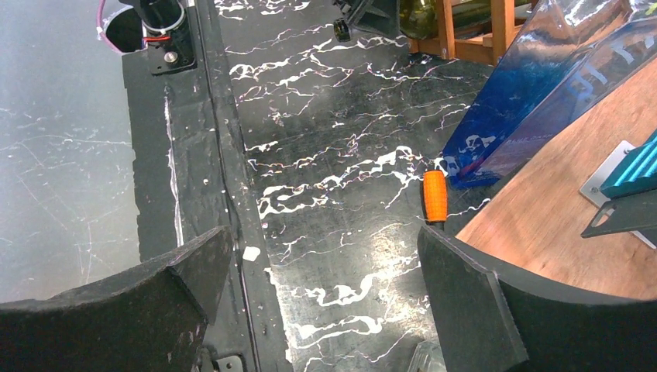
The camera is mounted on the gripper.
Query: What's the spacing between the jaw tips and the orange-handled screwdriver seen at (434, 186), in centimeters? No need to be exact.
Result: The fingertips are 29 cm from the orange-handled screwdriver seen at (434, 186).
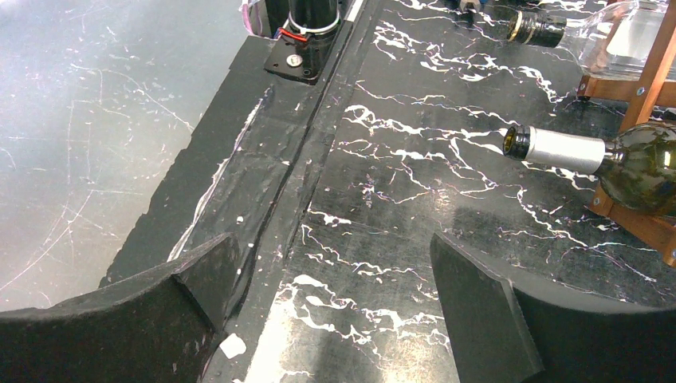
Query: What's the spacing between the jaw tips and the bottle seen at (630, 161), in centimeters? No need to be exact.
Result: The fingertips are 26 cm from the bottle seen at (630, 161).
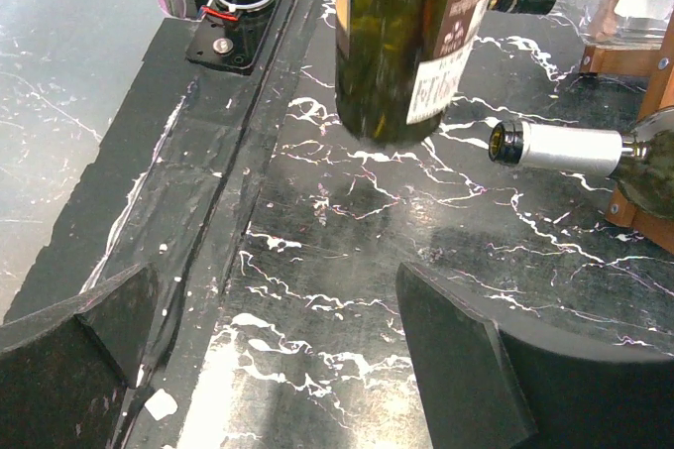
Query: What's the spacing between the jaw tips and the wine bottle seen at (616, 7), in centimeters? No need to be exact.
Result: The fingertips are 40 cm from the wine bottle seen at (616, 7).
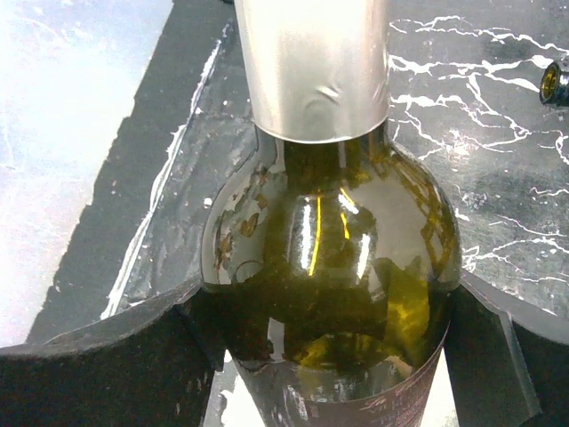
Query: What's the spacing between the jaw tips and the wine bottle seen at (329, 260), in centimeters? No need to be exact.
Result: The fingertips are 7 cm from the wine bottle seen at (329, 260).
